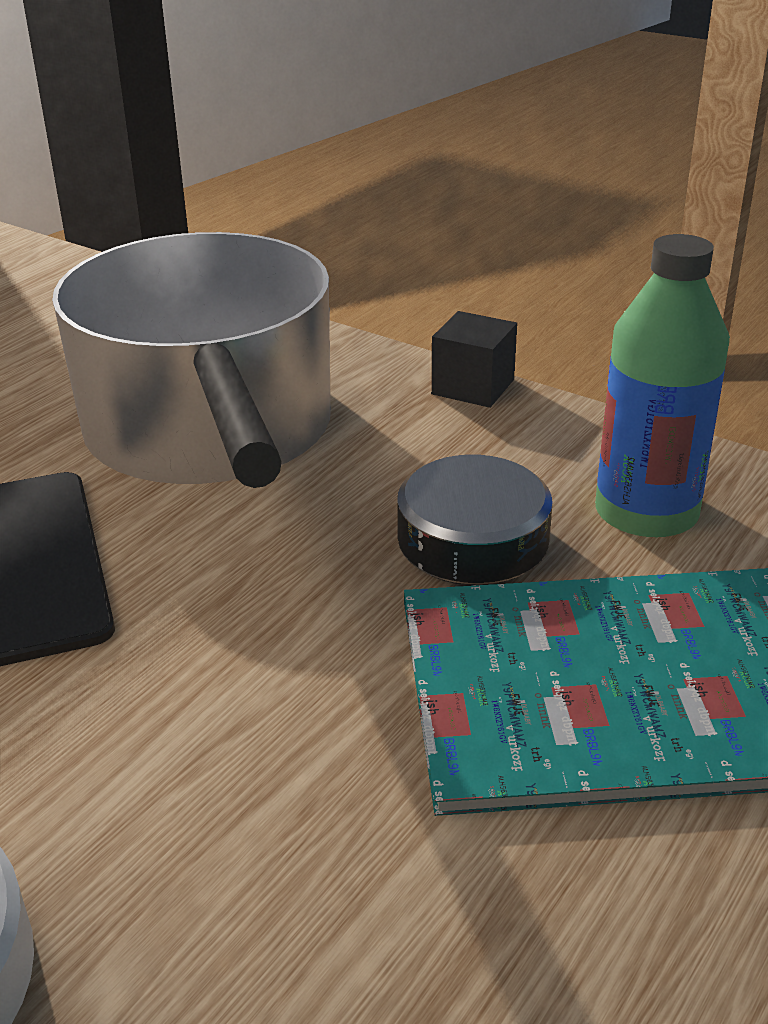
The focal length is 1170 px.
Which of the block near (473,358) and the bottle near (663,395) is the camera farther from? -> the block
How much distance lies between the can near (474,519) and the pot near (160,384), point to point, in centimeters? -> 20.1cm
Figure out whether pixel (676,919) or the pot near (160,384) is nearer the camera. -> pixel (676,919)
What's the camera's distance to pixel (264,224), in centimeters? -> 326.9cm
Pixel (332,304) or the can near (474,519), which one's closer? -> the can near (474,519)
